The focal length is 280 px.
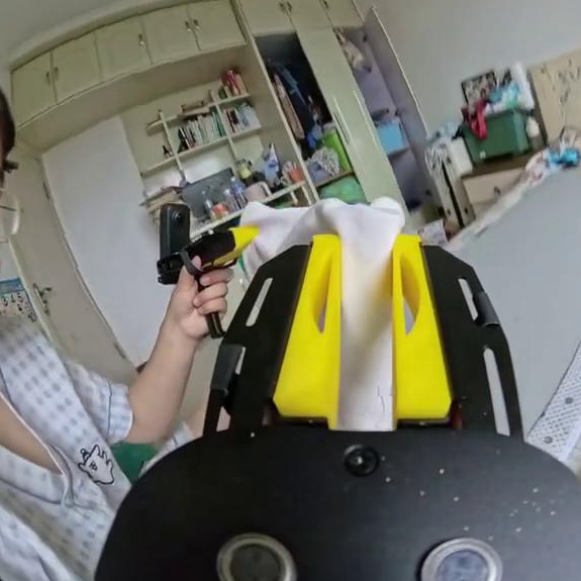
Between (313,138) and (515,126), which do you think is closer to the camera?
(515,126)

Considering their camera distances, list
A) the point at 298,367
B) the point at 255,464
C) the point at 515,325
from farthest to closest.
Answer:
the point at 515,325 → the point at 298,367 → the point at 255,464

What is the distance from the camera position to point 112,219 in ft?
7.301

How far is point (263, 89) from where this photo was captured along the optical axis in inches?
76.67

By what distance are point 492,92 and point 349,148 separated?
3.992 ft

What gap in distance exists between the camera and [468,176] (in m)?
1.505

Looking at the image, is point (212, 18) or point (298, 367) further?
point (212, 18)

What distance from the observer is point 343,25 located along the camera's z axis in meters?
1.862

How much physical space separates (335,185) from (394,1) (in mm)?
1782

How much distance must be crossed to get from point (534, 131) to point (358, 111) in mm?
1462

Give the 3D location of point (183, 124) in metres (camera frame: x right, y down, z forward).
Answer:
(-1.009, -1.358, 2.177)

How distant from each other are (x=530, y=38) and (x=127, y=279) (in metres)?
3.543

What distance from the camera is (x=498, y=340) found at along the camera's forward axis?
0.212 feet

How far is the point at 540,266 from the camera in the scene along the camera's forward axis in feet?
1.378

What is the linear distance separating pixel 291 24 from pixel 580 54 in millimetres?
2229

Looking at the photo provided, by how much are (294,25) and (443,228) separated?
6.972 feet

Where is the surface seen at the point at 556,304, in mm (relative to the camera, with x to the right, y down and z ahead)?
(410, 42, 320)

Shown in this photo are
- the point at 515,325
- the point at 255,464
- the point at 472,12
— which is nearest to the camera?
the point at 255,464

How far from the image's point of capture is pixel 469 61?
4.356 feet

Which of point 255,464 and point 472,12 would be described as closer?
point 255,464

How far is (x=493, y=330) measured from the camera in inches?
2.62

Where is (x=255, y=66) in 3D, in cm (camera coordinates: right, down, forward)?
(-39.6, -174.7, 186.5)

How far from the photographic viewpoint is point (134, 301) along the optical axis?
7.845 ft
